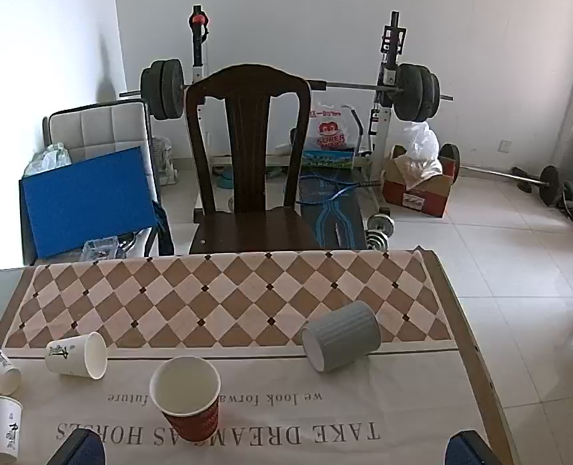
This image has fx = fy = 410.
The distance from the camera to pixel (127, 334) is 2.2 feet.
The distance from the camera to pixel (237, 242) is 4.7 feet.
The distance from the camera to pixel (383, 162) is 8.0 feet.
The distance from the camera to pixel (342, 15) is 7.2 feet.
The distance from the camera to pixel (397, 164) is 7.5 feet.
The distance from the camera to pixel (247, 224) is 5.0 feet.
